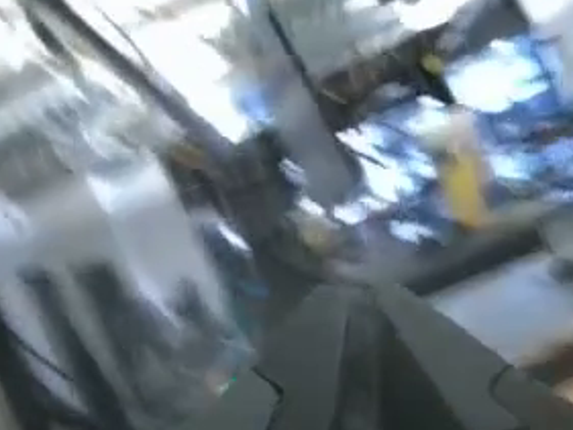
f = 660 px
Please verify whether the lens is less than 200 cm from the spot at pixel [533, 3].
No.
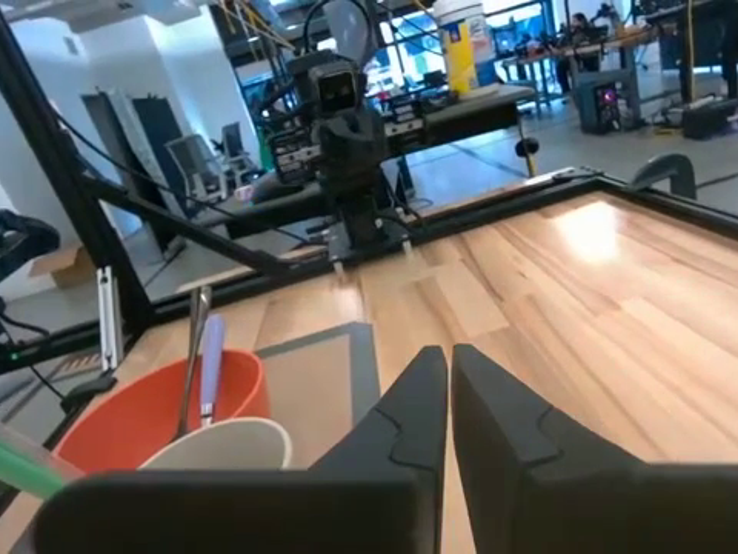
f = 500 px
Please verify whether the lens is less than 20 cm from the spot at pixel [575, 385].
No.
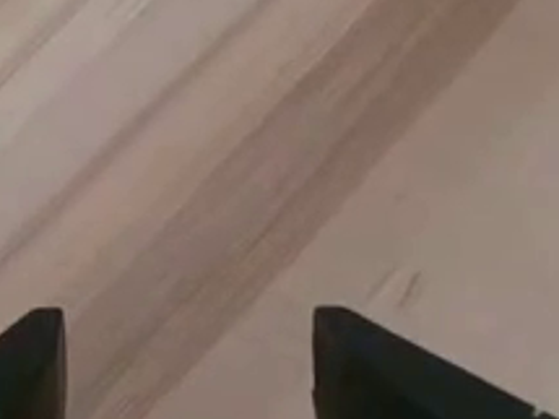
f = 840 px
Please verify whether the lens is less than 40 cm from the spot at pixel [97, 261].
Yes.
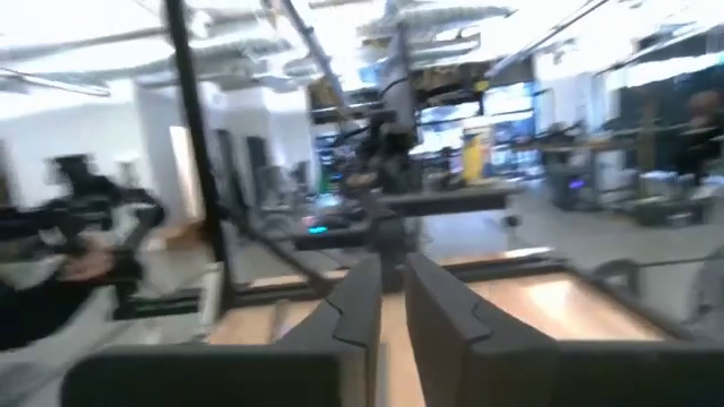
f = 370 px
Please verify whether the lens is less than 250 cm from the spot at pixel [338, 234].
Yes.
